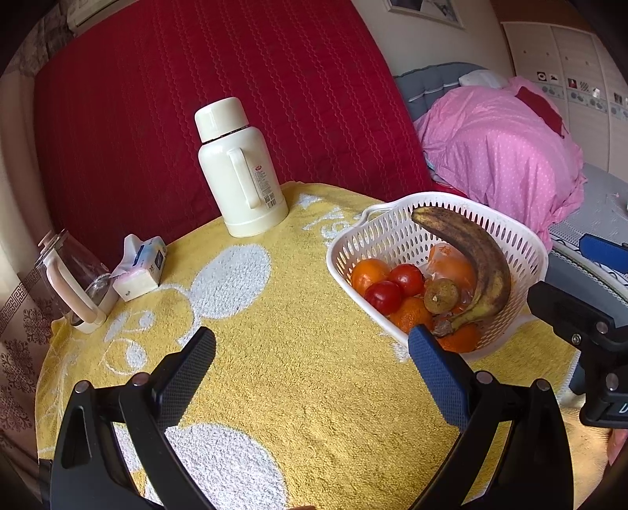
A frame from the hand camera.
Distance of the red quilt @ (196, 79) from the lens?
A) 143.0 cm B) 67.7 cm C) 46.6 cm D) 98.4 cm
B
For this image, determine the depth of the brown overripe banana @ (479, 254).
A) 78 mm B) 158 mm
B
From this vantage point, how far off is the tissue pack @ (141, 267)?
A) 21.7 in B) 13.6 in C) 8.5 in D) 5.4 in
B
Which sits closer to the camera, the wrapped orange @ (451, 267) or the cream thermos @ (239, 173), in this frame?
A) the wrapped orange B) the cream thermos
A
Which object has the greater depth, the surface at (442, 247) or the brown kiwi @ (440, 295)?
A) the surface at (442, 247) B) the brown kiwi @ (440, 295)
A
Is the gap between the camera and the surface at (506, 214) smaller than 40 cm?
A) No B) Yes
A
